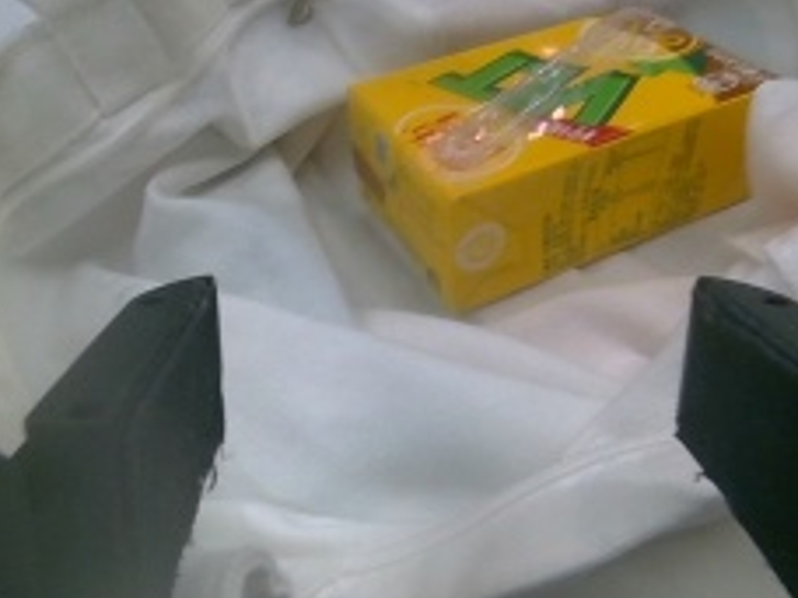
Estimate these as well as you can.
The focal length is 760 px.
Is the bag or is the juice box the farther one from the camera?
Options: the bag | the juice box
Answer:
the juice box
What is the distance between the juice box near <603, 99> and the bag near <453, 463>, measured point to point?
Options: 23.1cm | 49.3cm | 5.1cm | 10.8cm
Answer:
10.8cm
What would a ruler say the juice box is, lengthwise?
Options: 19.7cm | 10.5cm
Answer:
10.5cm
